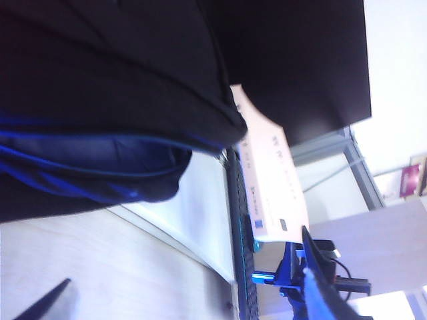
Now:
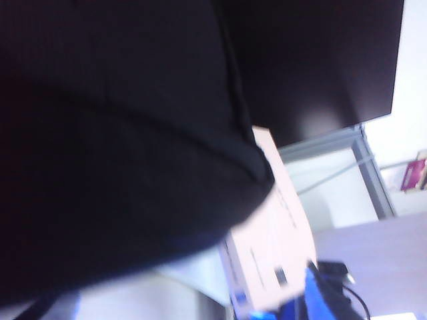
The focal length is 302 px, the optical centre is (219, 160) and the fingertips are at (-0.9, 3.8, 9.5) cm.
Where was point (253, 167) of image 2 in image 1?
[232, 118]
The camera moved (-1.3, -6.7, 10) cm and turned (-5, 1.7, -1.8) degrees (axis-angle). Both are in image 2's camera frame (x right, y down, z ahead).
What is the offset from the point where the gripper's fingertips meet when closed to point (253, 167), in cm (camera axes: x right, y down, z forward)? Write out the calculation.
Match in image 1: (232, 118)
Lens distortion: small
With the camera's turn undone = (232, 118) rotated by (5, -1.7, 1.8) degrees = (225, 91)
Shift in y = 91 - 167 = -76 px
Pixels from centre = 91 - 160 = -69 px
Depth = (focal length · move down - pixels from centre · move ahead) / shift = (302 · (-6.7) - (-69) · 10) / (-76) = (-2023.4 - (-690)) / (-76) = -1333.4 / (-76) = 17.5 cm
Right of the camera = (x - centre x) · depth / focal length = (253 - 219) · 17.5 / 302 = 2.0 cm
Down from the camera = (y - centre y) · depth / focal length = (167 - 160) · 17.5 / 302 = 0.4 cm
From the fingertips = (right, down, depth) - fingertips = (2.0, 0.4, 17.5) - (-0.9, 3.8, 9.5) = (2.9, -3.4, 8.0) cm
If I closed now, would that point be between the fingertips? no
